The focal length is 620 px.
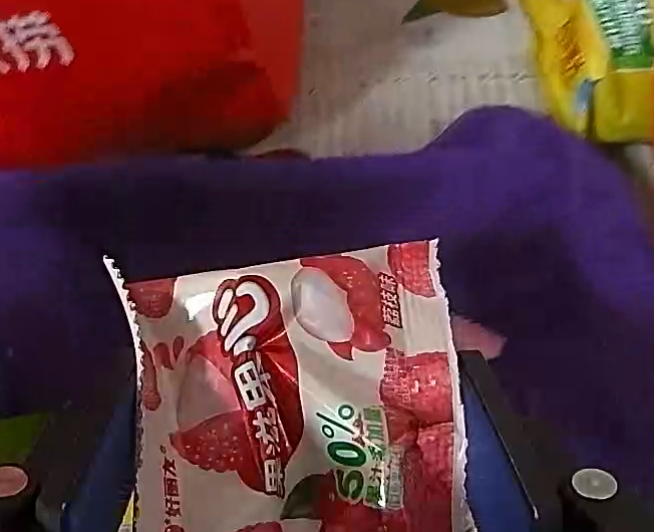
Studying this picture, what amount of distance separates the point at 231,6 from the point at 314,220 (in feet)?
0.262

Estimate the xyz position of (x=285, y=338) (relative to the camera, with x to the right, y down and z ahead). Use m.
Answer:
(-0.007, 0.013, 0.110)

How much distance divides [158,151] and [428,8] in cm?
15.3

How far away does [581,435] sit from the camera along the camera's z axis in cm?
16.9

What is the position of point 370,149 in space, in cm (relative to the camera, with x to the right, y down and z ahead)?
(1.9, -4.9, 25.9)

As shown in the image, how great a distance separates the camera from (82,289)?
0.234 metres

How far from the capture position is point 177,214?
0.747 feet

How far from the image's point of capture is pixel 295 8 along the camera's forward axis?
0.904ft

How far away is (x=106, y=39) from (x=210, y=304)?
0.131 m

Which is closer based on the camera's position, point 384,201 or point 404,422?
point 404,422

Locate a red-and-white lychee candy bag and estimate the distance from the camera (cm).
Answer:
(299, 406), 10.6 cm

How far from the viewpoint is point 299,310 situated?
4.44 inches

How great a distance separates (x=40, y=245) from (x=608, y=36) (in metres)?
0.241

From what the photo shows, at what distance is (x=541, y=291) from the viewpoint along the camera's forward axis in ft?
0.625

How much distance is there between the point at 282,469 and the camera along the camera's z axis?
0.334ft

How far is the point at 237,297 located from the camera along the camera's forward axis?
0.113 meters

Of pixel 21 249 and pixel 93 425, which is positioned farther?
pixel 21 249

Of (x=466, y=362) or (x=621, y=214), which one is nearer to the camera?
(x=466, y=362)
